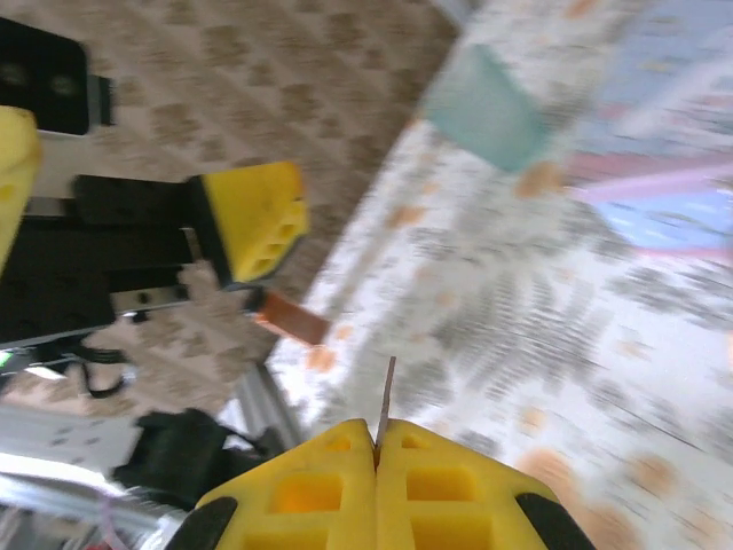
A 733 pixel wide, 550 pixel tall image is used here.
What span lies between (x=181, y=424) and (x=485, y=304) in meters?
0.295

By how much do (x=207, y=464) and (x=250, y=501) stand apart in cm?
38.9

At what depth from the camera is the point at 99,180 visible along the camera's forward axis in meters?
0.199

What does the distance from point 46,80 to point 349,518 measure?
21.6cm

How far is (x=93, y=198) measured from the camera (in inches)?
7.63

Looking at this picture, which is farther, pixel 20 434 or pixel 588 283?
pixel 20 434

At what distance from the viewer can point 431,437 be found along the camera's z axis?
0.269 ft

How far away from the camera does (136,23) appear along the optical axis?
2.043 ft

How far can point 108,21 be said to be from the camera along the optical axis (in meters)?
0.609

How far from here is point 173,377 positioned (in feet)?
2.348

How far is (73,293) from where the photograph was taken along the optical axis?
0.573 ft

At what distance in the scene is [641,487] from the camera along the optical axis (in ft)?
0.678

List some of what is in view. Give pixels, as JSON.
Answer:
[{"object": "key", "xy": [386, 395]}]

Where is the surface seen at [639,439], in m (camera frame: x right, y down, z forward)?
(0.133, 0.081, 0.218)

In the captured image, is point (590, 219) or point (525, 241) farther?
point (525, 241)

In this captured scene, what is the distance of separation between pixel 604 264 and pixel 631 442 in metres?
0.114

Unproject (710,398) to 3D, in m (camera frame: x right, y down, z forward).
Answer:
(0.156, 0.057, 0.203)

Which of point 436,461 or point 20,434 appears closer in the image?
point 436,461
